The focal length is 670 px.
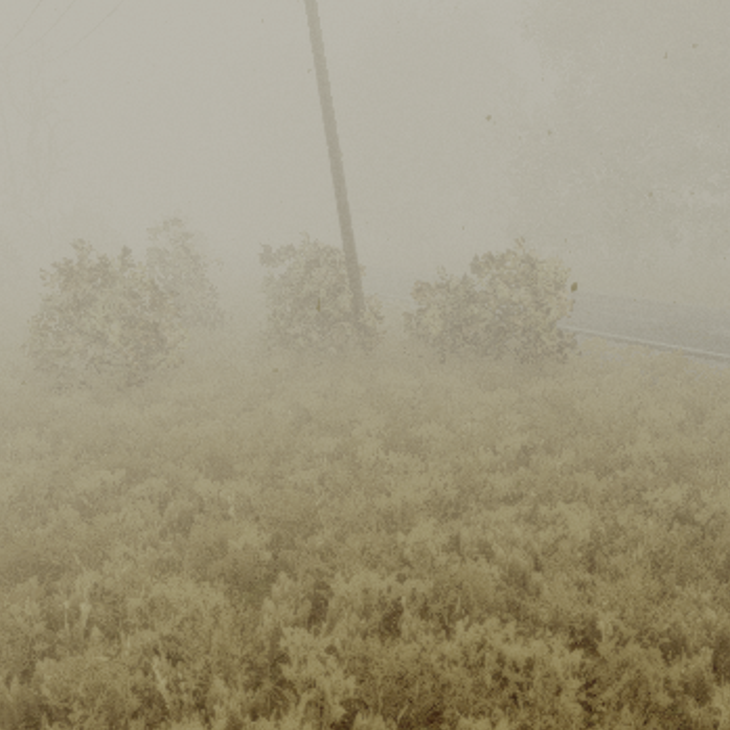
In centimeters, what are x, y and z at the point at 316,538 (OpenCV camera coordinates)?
(-48, 184, 716)

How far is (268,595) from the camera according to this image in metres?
6.83

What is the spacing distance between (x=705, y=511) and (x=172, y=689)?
18.5ft

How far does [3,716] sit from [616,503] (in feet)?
20.2

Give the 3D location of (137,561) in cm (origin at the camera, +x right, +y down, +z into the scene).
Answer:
(-232, 204, 716)

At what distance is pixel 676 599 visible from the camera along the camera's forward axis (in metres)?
5.50

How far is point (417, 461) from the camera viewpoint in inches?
364

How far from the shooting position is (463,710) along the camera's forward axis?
490 cm

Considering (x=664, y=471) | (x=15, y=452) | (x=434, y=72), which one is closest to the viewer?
(x=664, y=471)

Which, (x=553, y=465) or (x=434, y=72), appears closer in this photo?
(x=553, y=465)

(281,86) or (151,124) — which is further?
(151,124)

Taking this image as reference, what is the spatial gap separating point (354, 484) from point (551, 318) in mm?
6986

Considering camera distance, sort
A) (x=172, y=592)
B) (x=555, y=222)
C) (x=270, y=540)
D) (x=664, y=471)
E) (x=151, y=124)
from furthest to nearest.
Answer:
(x=151, y=124) > (x=555, y=222) > (x=664, y=471) > (x=270, y=540) > (x=172, y=592)

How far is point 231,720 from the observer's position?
486 centimetres

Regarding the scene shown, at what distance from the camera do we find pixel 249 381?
13640mm

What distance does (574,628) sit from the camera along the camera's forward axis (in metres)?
5.82

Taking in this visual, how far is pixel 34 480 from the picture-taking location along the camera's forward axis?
28.4ft

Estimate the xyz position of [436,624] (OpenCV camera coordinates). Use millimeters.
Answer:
(637, 2258, 5769)

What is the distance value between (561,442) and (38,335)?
31.5 ft

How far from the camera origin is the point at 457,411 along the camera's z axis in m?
11.8

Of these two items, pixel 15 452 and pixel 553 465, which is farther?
pixel 15 452
